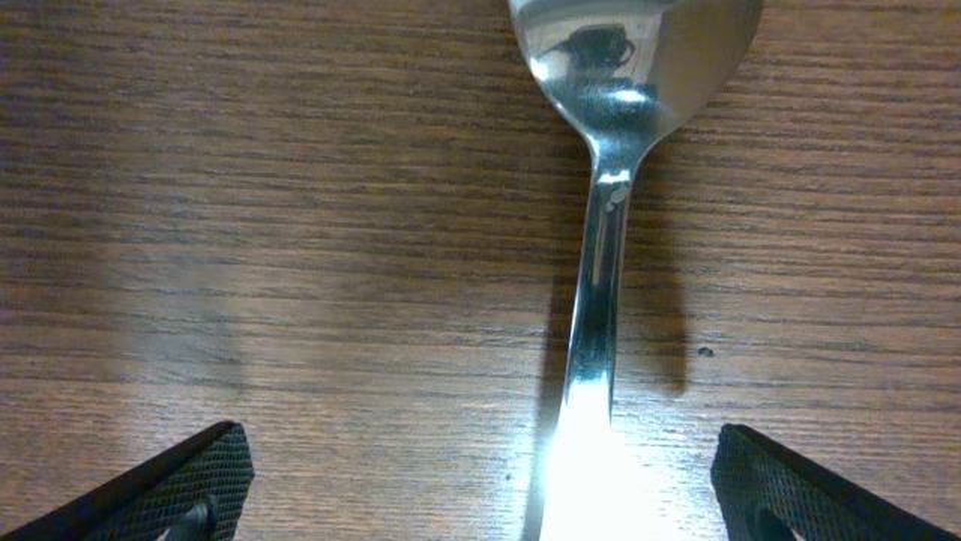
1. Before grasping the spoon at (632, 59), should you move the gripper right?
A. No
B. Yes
B
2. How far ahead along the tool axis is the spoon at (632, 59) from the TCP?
1.1 cm.
